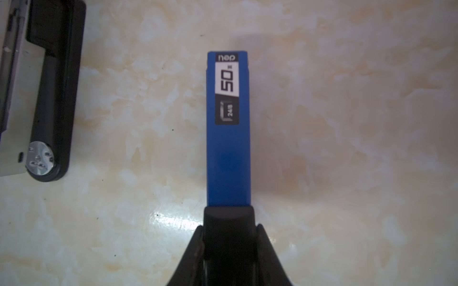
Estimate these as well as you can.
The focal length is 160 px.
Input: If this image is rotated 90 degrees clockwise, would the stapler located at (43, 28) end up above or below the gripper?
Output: above
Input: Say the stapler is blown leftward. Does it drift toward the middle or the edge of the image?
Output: the edge
